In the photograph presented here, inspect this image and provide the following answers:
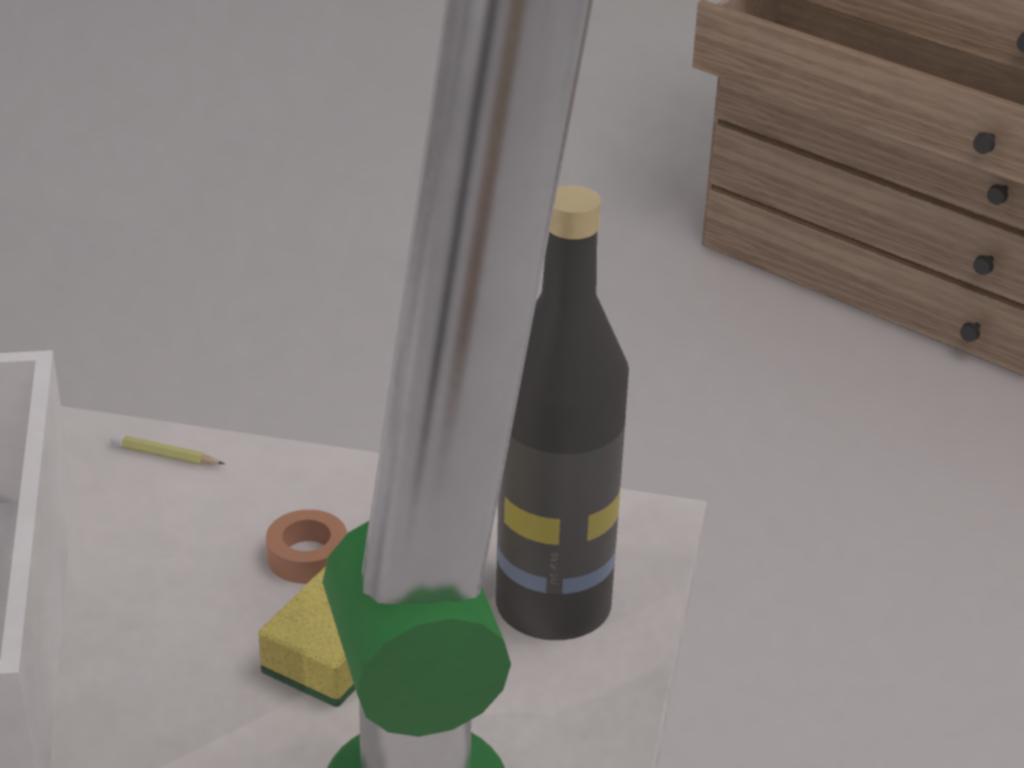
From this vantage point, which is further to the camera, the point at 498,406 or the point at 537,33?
the point at 498,406

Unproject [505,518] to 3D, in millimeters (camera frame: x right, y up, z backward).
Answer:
(-4, -83, -1172)

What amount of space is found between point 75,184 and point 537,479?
1989 mm

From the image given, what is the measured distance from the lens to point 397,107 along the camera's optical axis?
3195mm

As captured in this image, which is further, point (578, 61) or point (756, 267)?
point (756, 267)

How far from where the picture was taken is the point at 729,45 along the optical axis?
2545mm

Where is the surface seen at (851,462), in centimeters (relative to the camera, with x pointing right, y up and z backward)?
(43.5, -10.1, -243.4)

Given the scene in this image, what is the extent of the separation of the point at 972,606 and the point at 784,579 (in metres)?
0.219

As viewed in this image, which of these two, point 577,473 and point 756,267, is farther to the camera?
point 756,267

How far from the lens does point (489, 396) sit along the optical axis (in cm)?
88.0

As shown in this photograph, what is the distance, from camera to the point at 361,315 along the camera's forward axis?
2.682 meters

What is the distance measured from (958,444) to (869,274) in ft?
1.040

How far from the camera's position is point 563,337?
1.089 meters

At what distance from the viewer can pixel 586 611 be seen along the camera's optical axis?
1198 millimetres

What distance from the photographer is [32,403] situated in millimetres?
1196

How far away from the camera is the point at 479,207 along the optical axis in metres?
0.821

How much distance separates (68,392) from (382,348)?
426mm

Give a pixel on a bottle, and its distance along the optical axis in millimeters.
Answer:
[564,445], 1114 millimeters
